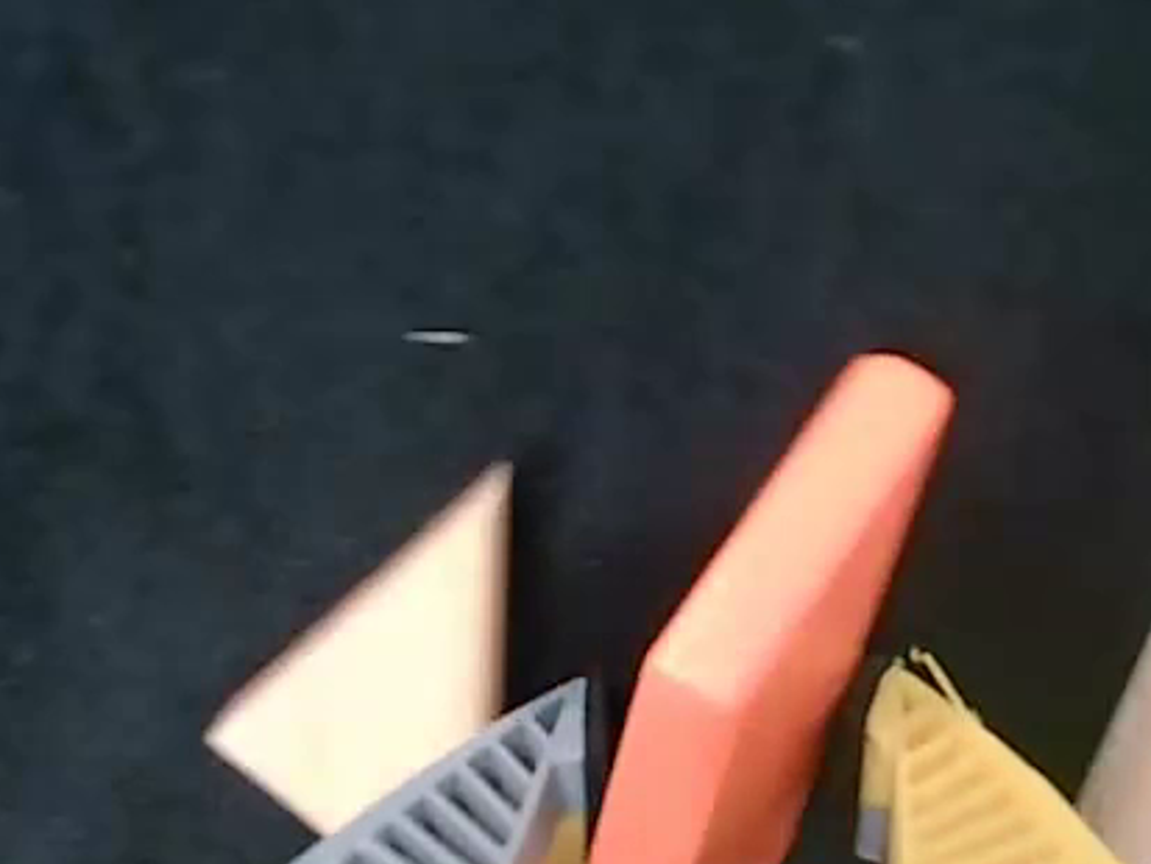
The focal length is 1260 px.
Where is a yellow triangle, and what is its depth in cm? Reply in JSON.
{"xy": [385, 684], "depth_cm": 11.4}
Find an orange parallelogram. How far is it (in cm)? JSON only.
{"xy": [751, 667], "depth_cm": 9.4}
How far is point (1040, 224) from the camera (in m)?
0.11
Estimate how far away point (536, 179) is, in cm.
10.5
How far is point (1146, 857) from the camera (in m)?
0.13
